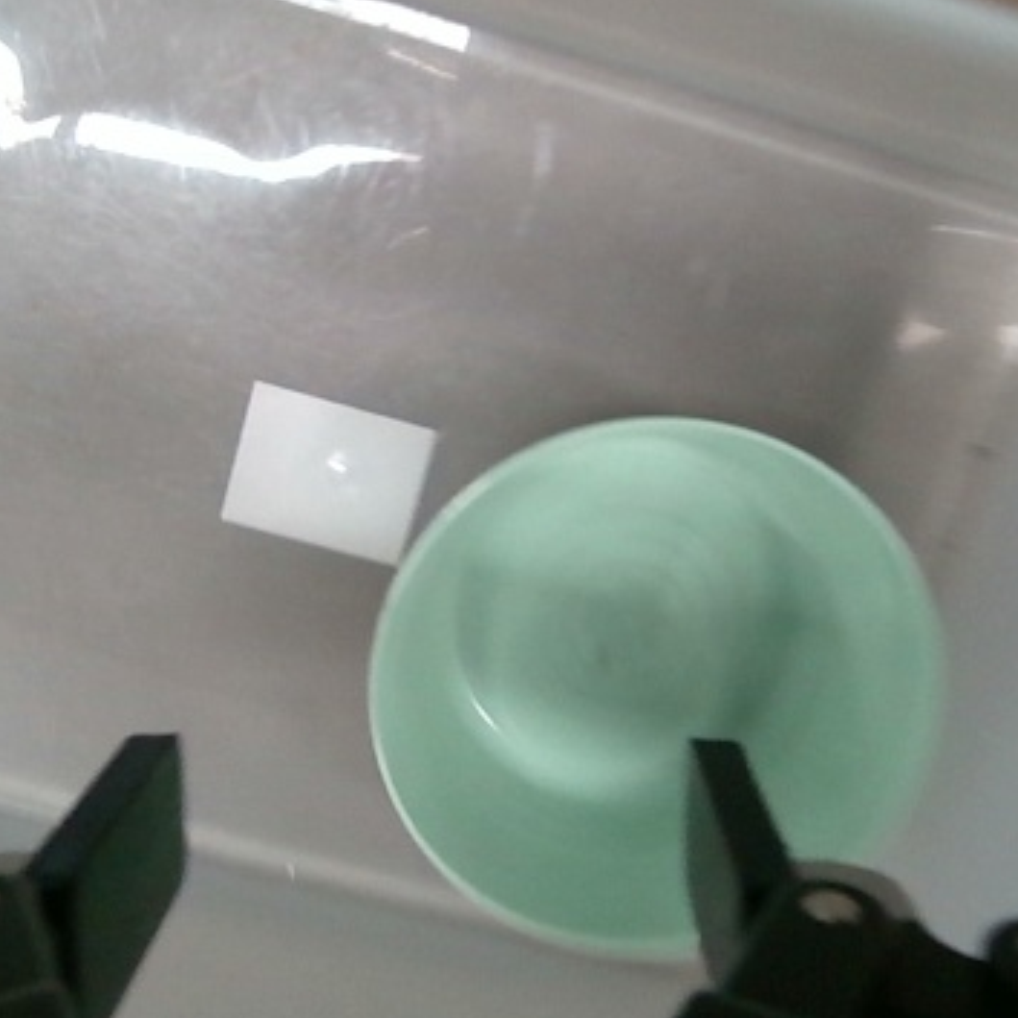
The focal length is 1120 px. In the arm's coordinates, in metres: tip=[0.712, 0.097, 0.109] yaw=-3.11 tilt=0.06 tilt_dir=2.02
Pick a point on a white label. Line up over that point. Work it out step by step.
White label: pixel (327, 468)
Spot straight below the gripper: (448, 594)
Offset right in the picture ≈ -0.028 m
Offset up in the picture ≈ 0.032 m
Picture right, in the arm's axes = (cos(yaw), sin(yaw)) = (cos(-3.11), sin(-3.11)) = (-1.000, -0.032)
Picture up, in the arm's axes = (-sin(yaw), cos(yaw)) = (0.032, -1.000)
Move = offset right × picture right + offset up × picture up = -0.028 × (-1.000, -0.032) + 0.032 × (0.032, -1.000) = (0.029, -0.031) m
Target = tip + move = (0.712, 0.097) + (0.029, -0.031) = (0.741, 0.066) m
Distance to move = √(0.029² + (-0.031)²) = 0.042 m
Lined up to begin with (within 0.02 m)? 0.042 ≥ 0.02, so no
